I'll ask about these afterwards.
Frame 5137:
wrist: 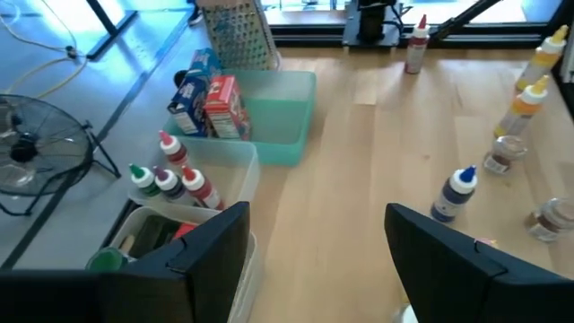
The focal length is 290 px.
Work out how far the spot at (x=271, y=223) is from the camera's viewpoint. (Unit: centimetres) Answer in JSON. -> {"estimate_cm": 45.9}
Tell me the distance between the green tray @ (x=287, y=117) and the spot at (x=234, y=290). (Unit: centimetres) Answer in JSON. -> {"estimate_cm": 51.9}
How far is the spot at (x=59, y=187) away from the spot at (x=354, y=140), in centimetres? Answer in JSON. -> {"estimate_cm": 178.6}
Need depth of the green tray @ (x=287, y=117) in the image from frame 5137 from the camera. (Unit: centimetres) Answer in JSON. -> {"estimate_cm": 59.1}
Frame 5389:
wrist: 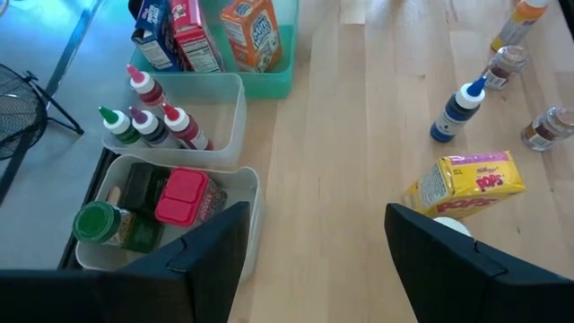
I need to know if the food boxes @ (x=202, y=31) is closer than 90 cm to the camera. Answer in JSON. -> {"estimate": true}
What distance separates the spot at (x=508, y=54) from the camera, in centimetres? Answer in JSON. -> {"estimate_cm": 39.8}
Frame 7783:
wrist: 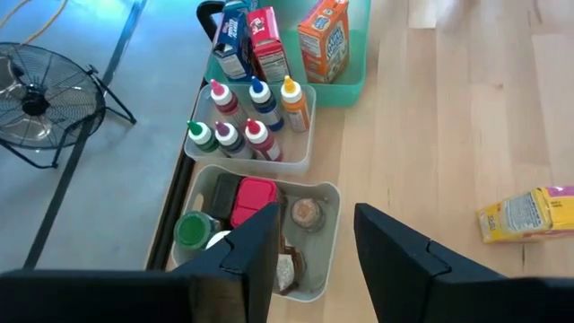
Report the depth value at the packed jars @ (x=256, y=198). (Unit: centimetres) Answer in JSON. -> {"estimate_cm": 35.9}
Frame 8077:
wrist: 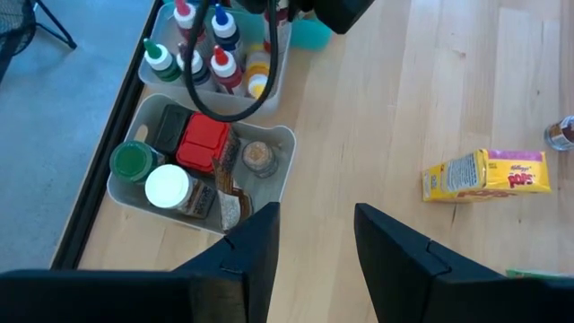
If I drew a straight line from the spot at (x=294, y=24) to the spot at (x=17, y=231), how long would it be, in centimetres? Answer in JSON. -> {"estimate_cm": 148.7}
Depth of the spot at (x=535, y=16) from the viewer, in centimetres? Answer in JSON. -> {"estimate_cm": 46.6}
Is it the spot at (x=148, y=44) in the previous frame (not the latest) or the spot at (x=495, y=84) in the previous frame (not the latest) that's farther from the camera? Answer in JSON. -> {"estimate": "spot at (x=148, y=44) in the previous frame (not the latest)"}
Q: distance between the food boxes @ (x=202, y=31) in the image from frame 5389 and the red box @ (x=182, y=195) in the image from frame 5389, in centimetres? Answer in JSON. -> {"estimate_cm": 22.1}
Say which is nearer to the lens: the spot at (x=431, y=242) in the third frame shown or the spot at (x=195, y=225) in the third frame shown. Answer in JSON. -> {"estimate": "spot at (x=431, y=242) in the third frame shown"}
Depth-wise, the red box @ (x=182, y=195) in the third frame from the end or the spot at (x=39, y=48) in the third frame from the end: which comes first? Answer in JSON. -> {"estimate": "red box @ (x=182, y=195) in the third frame from the end"}
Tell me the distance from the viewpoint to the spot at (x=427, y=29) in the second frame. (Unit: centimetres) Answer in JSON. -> {"estimate_cm": 50.4}
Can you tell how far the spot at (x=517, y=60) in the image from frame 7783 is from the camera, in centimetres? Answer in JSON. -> {"estimate_cm": 45.4}
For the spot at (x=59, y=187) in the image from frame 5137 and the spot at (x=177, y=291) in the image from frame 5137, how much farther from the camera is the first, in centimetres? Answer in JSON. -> {"estimate_cm": 155.8}
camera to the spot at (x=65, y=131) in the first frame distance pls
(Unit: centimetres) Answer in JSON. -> {"estimate_cm": 147.1}
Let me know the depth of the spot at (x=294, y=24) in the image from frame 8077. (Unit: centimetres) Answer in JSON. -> {"estimate_cm": 40.2}
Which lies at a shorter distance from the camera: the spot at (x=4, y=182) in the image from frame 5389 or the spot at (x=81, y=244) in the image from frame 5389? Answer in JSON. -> {"estimate": "spot at (x=81, y=244) in the image from frame 5389"}
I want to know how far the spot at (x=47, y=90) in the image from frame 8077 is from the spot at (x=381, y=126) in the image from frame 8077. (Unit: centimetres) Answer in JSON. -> {"estimate_cm": 161.8}
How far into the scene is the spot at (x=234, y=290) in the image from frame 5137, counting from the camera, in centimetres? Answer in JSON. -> {"estimate_cm": 8.9}
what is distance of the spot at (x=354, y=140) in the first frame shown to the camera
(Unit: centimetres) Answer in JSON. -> {"estimate_cm": 53.3}
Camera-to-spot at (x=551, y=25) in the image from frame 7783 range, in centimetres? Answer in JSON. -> {"estimate_cm": 46.5}
